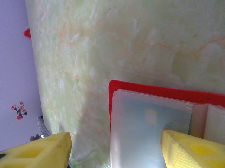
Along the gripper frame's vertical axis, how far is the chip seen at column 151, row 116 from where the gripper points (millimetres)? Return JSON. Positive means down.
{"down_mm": -10}
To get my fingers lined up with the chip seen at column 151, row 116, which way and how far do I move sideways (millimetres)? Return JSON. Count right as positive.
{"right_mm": 26}
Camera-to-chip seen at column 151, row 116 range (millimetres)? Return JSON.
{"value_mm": 99}
